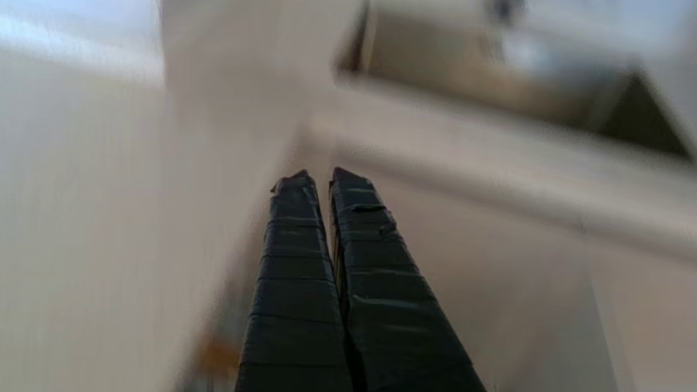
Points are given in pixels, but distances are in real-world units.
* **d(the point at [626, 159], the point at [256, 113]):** 45.4 centimeters
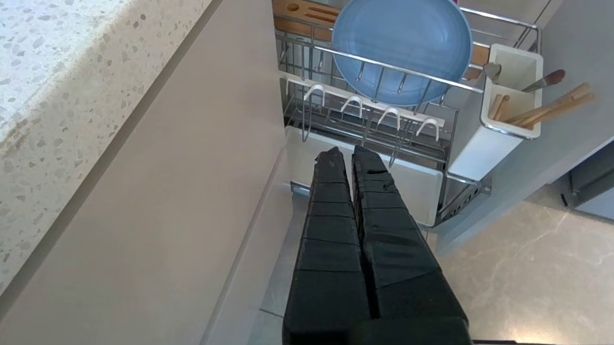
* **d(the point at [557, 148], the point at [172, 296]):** 47.1 centimeters
